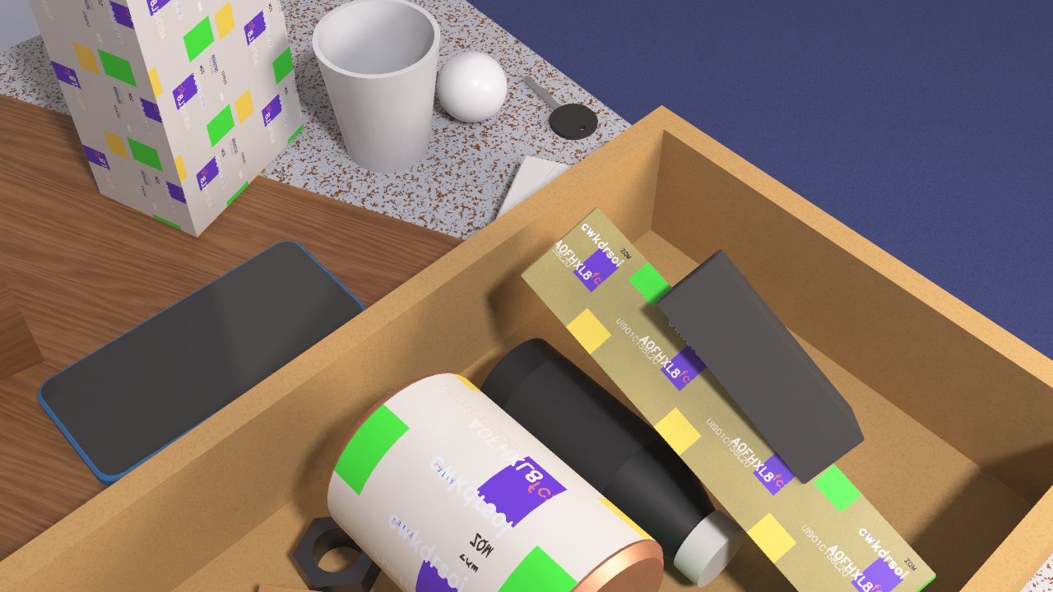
Query: i need the depth for the phone near <194, 358>
In millimetres, please. Just the number.
Result: 583
Query: Tell me how far into the scene the ball near <471, 86> sits, measured from the camera. In millimetres, please. Just the number.
Result: 673
Query: The key near <566, 115> and the bottle near <615, 455>: which of them is farther from the lens?
Result: key
